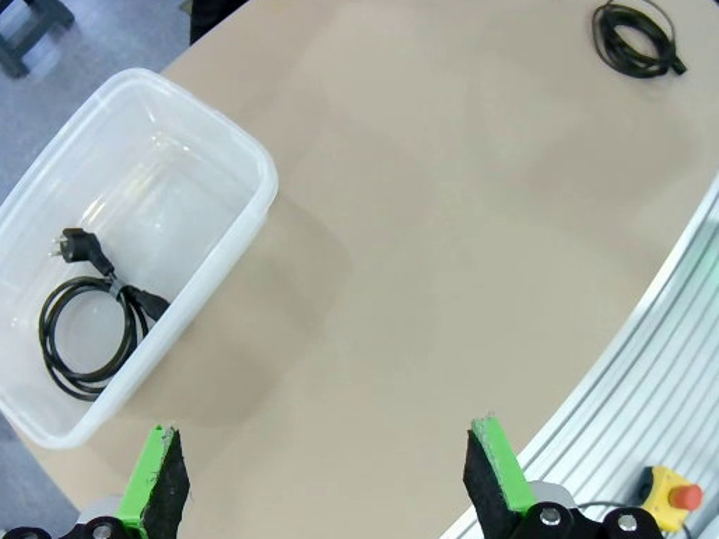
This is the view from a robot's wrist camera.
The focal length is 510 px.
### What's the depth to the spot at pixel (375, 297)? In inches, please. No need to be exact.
about 20 in

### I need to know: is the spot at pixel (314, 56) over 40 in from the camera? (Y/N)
N

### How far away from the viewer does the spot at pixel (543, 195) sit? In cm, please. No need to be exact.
about 55 cm

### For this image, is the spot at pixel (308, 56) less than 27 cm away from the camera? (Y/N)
N

